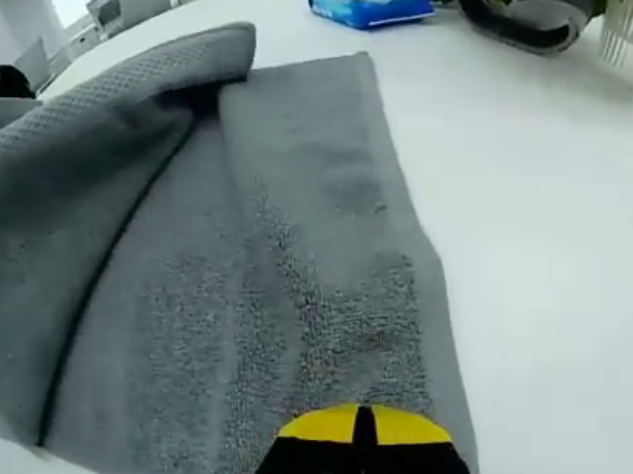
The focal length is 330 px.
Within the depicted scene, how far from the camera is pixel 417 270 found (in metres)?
0.140

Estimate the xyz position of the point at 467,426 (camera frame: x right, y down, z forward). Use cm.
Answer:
(5.6, 7.4, 10.1)

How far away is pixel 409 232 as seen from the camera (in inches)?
6.07

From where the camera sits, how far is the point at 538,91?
0.723 ft

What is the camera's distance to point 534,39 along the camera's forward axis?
0.849 ft

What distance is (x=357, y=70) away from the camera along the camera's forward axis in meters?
0.262

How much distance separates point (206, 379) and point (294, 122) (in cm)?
17.1

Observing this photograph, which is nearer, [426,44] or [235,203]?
[235,203]

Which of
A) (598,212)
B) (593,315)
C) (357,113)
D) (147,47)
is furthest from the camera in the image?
(147,47)

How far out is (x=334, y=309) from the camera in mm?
136

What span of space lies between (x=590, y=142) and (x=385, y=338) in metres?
0.220

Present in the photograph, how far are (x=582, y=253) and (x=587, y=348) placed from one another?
5.4 cm

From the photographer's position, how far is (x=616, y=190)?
14.9 centimetres

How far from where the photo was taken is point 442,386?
11.1 cm

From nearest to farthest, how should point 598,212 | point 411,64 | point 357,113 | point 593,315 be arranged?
1. point 593,315
2. point 598,212
3. point 357,113
4. point 411,64

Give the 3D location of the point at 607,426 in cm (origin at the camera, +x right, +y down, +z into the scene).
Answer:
(12.5, 8.3, 8.1)

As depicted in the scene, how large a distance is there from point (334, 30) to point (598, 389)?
0.426 metres

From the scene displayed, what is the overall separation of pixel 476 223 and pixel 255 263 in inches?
4.54

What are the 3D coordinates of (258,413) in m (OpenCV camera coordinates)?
(-0.026, 0.071, 0.119)

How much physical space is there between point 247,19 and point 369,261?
1.665 feet

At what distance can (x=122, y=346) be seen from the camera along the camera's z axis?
148 mm

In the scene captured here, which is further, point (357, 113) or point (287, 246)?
point (357, 113)

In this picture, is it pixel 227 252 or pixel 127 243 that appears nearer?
pixel 227 252
